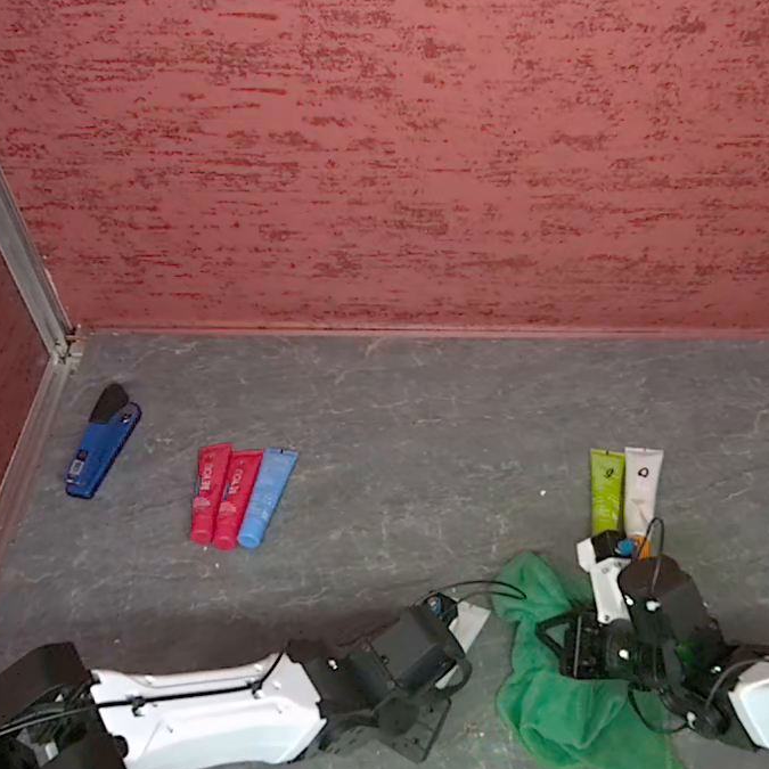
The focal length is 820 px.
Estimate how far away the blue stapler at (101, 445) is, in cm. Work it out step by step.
True span ≈ 14.9 cm
Opposite edges: (76, 495), (126, 395)
Apparent span = √((126 − 76)² + (495 − 395)²) = 112 px
Distance = focal length × true span / apparent span = 820 × 14.9 / 112 = 109.1 cm
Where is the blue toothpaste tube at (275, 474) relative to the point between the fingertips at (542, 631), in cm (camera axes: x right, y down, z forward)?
-32.1, -16.3, 14.6
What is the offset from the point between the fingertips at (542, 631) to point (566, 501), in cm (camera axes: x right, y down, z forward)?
5.2, -12.9, 14.1
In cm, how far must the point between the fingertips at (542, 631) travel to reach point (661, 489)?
26.8
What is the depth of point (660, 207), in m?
1.09
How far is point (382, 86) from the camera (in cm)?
95.5
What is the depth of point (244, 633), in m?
0.94
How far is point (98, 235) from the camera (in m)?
1.13
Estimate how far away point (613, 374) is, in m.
1.20
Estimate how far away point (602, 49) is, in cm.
92.0
